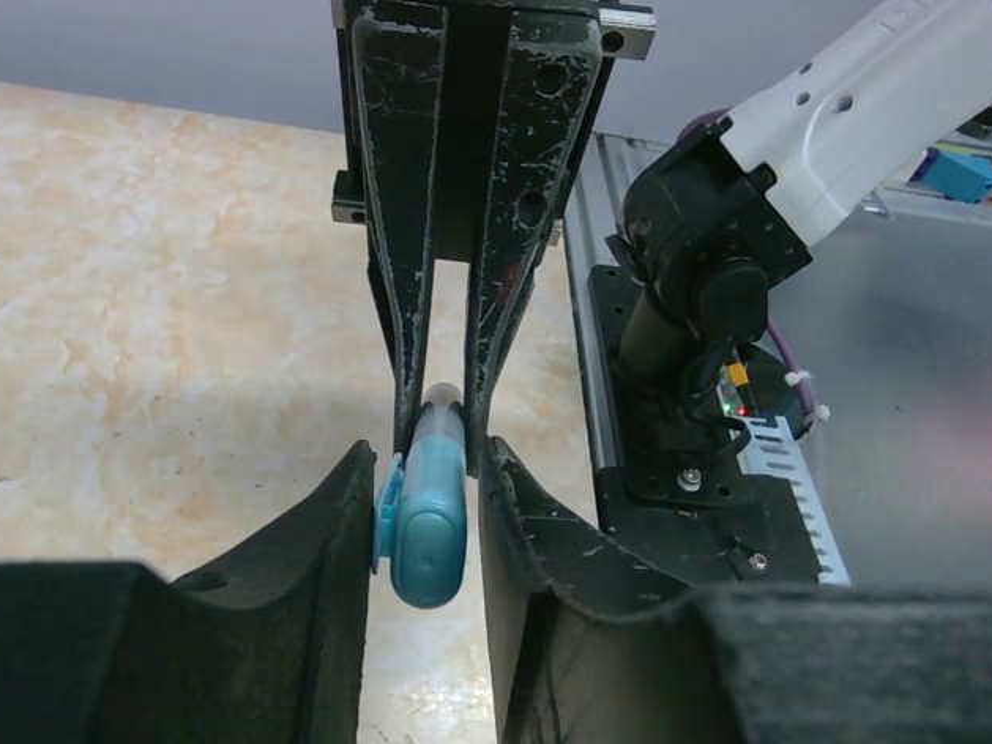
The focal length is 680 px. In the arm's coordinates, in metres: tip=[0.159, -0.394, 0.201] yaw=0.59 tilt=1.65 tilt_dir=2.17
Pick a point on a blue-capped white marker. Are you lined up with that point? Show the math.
Blue-capped white marker: at (421, 495)
Going straight down, the gripper lands at: (381, 728)
Error right in the picture ≈ -0.003 m
Error up in the picture ≈ -0.019 m (measured in the arm's xy plane; from this camera angle, the point appears above the landing spot)
Picture right, in the arm's axes = (cos(yaw), sin(yaw)) = (cos(0.59), sin(0.59)) = (0.831, 0.556)
Picture up, in the arm's axes = (-sin(yaw), cos(yaw)) = (-0.556, 0.831)
Move = error right × picture right + error up × picture up = -0.003 × (0.831, 0.556) + (-0.019) × (-0.556, 0.831) = (0.008, -0.017) m
Goal = tip + move = (0.159, -0.394) + (0.008, -0.017) = (0.167, -0.411) m
Length of the move = √(0.008² + (-0.017)²) = 0.019 m
Lined up (within 0.02 m)? 0.019 < 0.02, so yes
